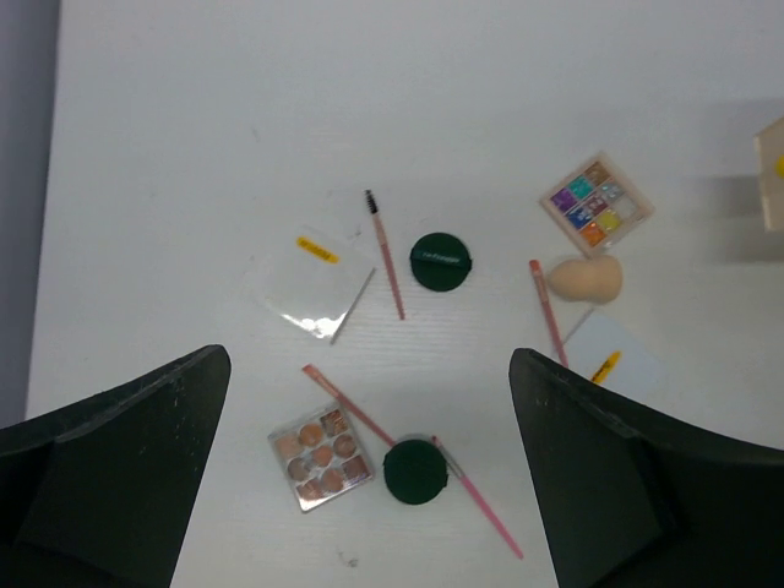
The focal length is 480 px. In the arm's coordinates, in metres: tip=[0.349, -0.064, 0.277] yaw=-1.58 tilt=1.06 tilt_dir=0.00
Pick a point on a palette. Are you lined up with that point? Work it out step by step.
Palette: at (597, 205)
Spot straight below the gripper: (382, 374)
Error right in the image: about 0.185 m
Error up in the image: about 0.146 m
Image right, in the arm's axes = (cos(yaw), sin(yaw)) = (cos(-1.58), sin(-1.58)) = (-0.009, -1.000)
Image up, in the arm's axes = (-sin(yaw), cos(yaw)) = (1.000, -0.009)
Move = error right * image right + error up * image up = 0.185 * (-0.009, -1.000) + 0.146 * (1.000, -0.009) = (0.144, -0.186) m
Target = tip + move = (0.349, -0.064) + (0.144, -0.186) = (0.493, -0.250) m
Distance to move = sqrt(0.144^2 + (-0.186)^2) = 0.235 m
Lined up (within 0.02 m)? 0.235 >= 0.02, so no
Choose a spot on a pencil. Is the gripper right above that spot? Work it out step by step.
Pencil: at (369, 195)
Spot straight below the gripper: (382, 374)
Error right in the image: about -0.012 m
Error up in the image: about 0.157 m
Image right, in the arm's axes = (cos(yaw), sin(yaw)) = (cos(-1.58), sin(-1.58)) = (-0.009, -1.000)
Image up, in the arm's axes = (-sin(yaw), cos(yaw)) = (1.000, -0.009)
Move = error right * image right + error up * image up = -0.012 * (-0.009, -1.000) + 0.157 * (1.000, -0.009) = (0.157, 0.011) m
Target = tip + move = (0.349, -0.064) + (0.157, 0.011) = (0.506, -0.053) m
Distance to move = sqrt(0.157^2 + 0.011^2) = 0.157 m
Lined up (within 0.02 m)? 0.157 >= 0.02, so no
